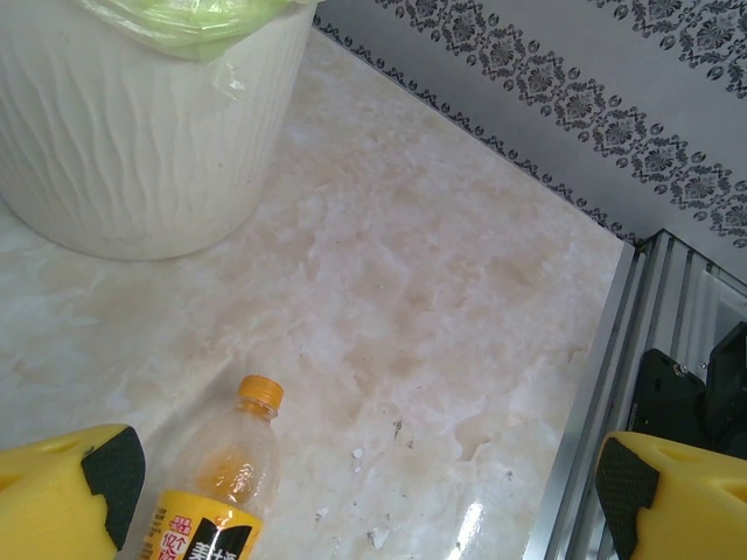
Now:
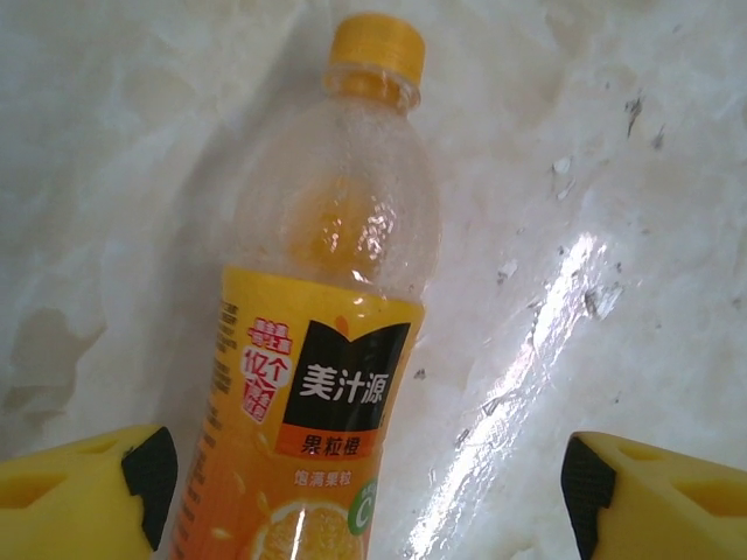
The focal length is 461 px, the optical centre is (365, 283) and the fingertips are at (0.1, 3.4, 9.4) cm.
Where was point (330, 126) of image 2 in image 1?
[232, 423]
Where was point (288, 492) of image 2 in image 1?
out of view
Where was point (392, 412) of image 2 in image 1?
out of view
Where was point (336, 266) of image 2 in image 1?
[220, 491]
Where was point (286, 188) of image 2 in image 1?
[204, 451]
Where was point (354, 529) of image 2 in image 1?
out of view
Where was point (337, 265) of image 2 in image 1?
[221, 491]
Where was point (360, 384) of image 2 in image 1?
[220, 556]
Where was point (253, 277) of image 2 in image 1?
[178, 494]
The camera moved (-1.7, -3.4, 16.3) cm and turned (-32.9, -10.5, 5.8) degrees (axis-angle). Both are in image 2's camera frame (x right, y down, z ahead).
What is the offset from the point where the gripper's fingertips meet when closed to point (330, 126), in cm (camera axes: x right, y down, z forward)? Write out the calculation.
In image 1: (232, 423)
Lens distortion: small
With the camera's turn undone = (232, 423) rotated by (32.9, 10.5, -5.8) degrees = (323, 158)
Disparity in y = 158 − 126 = 32 px
Pixels from centre = 158 − 283 = -125 px
Depth = (focal length × move down − pixels from centre × move ahead) ÷ disparity = (461 × (-3.4) − (-125) × 16.3) ÷ 32 = (-1567.4 − (-2037.5)) ÷ 32 = 470.1 ÷ 32 = 14.7 cm
Right of the camera = (x − centre x) × depth ÷ focal length = (330 − 365) × 14.7 ÷ 461 = -1.1 cm
Down from the camera = (y − centre y) × depth ÷ focal length = (126 − 283) × 14.7 ÷ 461 = -5.0 cm
From the fingertips = (right, down, depth) − fingertips = (-1.1, -5.0, 14.7) − (0.1, 3.4, 9.4) = (-1.2, -8.4, 5.3) cm
If I closed now, would that point be between the fingertips? no
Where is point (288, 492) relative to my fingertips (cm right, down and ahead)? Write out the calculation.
In image 1: out of view, so can't triangulate
Estimated depth ≈ 11.5 cm
Right of the camera = (x − centre x) × depth ÷ focal length = (288 − 365) × 11.5 ÷ 461 = -1.9 cm
Down from the camera = (y − centre y) × depth ÷ focal length = (492 − 283) × 11.5 ÷ 461 = 5.2 cm
From the fingertips = (right, down, depth) − fingertips = (-1.9, 5.2, 11.5) − (0.1, 3.4, 9.4) = (-2.0, 1.8, 2.1) cm
If I closed now, would that point be between the fingertips? no
